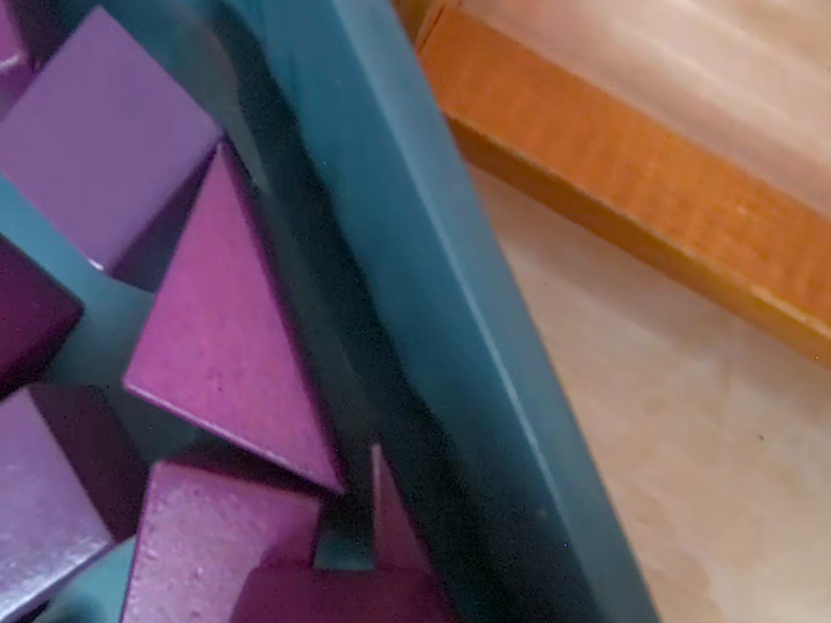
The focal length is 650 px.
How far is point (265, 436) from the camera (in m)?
0.105
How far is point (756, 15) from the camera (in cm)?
13.4
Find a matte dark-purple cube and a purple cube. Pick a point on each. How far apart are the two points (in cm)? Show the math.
Matte dark-purple cube: at (25, 496), depth: about 10.8 cm
Purple cube: at (102, 143), depth: about 10.8 cm
Gap in the image plane: about 5.7 cm
Depth gap = 10.8 - 10.8 = 0.0 cm
Distance = sqrt(gap in the image plane^2 + depth gap^2) = sqrt(5.7^2 + 0.0^2) = 5.7 cm
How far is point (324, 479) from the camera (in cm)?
10.5
